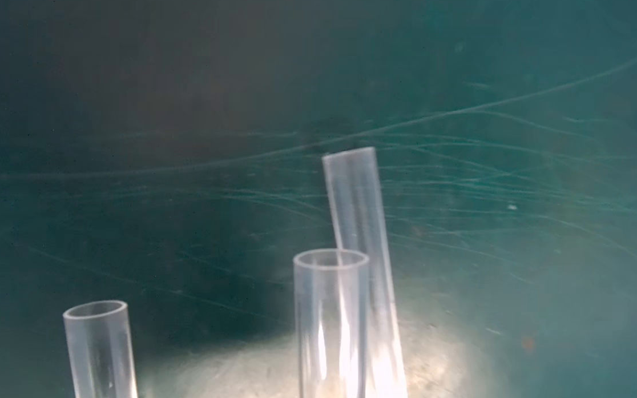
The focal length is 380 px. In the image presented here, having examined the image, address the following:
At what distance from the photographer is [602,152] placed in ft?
0.457

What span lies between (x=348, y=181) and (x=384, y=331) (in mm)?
51

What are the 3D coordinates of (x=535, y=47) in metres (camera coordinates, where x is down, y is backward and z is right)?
(-0.047, -0.130, 0.073)

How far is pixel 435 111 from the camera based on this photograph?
12.6 cm

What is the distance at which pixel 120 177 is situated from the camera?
4.38 inches

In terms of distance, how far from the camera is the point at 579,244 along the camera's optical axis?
0.466ft

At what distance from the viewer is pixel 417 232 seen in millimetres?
130

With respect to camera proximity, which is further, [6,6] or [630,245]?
[630,245]

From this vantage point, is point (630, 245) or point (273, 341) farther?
point (630, 245)

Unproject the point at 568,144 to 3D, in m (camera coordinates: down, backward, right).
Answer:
(-0.018, -0.136, 0.091)

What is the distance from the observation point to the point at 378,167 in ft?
0.408

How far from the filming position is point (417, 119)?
12.5cm

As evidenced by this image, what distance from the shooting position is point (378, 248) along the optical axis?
4.99 inches

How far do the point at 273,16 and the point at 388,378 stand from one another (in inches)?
4.60

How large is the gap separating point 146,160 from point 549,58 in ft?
0.438

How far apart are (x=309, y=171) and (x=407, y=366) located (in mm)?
75

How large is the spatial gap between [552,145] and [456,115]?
3.9 centimetres

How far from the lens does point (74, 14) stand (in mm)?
106

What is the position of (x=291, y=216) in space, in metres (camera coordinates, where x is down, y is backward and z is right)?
(0.006, -0.121, -0.008)

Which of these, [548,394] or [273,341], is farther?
[548,394]

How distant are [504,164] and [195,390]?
0.126m
